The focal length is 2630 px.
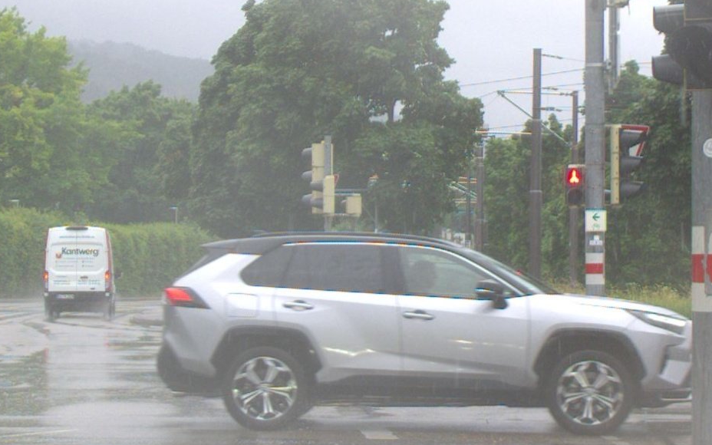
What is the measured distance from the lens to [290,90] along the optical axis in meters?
59.3

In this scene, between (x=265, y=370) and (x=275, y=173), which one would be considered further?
(x=275, y=173)

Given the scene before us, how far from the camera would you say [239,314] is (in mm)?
22029

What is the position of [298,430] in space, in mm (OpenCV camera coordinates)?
(-478, 1722, 21898)

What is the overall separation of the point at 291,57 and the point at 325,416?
3864 cm

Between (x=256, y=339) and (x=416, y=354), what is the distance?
1353 millimetres

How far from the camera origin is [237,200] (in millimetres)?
70070

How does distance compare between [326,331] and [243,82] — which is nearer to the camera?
[326,331]

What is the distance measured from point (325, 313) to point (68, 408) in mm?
2333

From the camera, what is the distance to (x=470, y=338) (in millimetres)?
21834

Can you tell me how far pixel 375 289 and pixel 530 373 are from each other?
185 cm

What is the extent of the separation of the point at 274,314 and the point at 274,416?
0.86 metres

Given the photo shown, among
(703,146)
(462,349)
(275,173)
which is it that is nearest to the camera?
(462,349)

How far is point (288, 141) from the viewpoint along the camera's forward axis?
59387 mm

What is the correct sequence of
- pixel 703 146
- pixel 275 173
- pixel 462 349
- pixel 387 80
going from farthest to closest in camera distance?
1. pixel 275 173
2. pixel 387 80
3. pixel 703 146
4. pixel 462 349

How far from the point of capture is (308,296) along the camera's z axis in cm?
2195

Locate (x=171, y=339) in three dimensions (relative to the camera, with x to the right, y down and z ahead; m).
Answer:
(-1.55, 0.98, 22.05)

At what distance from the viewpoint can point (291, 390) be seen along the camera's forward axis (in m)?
22.0

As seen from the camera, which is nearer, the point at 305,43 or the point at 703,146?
the point at 703,146

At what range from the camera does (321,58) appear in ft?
196

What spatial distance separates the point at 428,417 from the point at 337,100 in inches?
1479

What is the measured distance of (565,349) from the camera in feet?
72.1

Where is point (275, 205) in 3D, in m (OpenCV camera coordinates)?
(-2.17, -0.45, 70.11)
